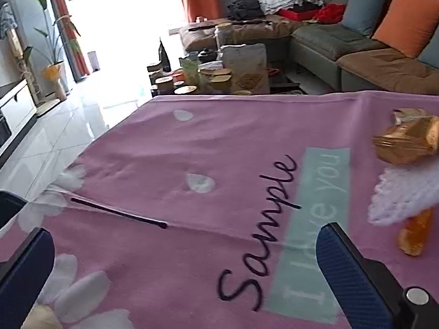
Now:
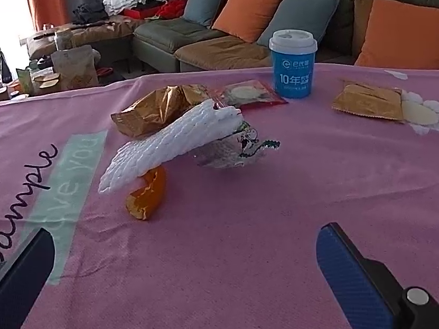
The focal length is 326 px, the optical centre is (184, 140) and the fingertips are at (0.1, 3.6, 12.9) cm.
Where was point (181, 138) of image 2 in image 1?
out of view
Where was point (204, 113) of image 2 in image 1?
out of view
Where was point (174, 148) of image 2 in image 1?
out of view
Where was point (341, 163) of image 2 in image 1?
out of view
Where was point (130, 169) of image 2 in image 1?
[417, 203]
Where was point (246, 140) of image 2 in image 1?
out of view
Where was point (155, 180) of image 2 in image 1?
[427, 216]
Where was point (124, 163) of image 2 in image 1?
[408, 196]
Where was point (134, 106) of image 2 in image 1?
[402, 133]
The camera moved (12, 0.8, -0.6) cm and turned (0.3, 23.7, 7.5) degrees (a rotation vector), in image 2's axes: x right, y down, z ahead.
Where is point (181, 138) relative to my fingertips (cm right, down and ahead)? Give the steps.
Same point in image 1: out of view, so can't triangulate
Depth by eye ≈ 22.9 cm
Right of the camera = (x − centre x) × depth / focal length = (181 − 184) × 22.9 / 326 = -0.2 cm
Down from the camera = (y − centre y) × depth / focal length = (138 − 140) × 22.9 / 326 = -0.1 cm
From the fingertips = (right, down, depth) − fingertips = (-0.2, -0.1, 22.9) − (0.1, 3.6, 12.9) = (-0.3, -3.7, 10.0) cm
Between the fingers? no
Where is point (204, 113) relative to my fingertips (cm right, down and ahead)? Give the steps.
Same point in image 1: out of view, so can't triangulate
Depth by eye ≈ 22.9 cm
Right of the camera = (x − centre x) × depth / focal length = (204 − 184) × 22.9 / 326 = 1.4 cm
Down from the camera = (y − centre y) × depth / focal length = (113 − 140) × 22.9 / 326 = -1.9 cm
From the fingertips = (right, down, depth) − fingertips = (1.4, -1.9, 22.9) − (0.1, 3.6, 12.9) = (1.3, -5.5, 10.0) cm
Between the fingers? no
